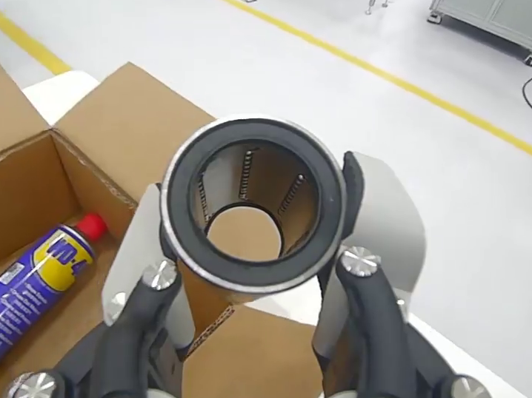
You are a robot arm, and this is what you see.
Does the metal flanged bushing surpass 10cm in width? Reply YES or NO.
NO
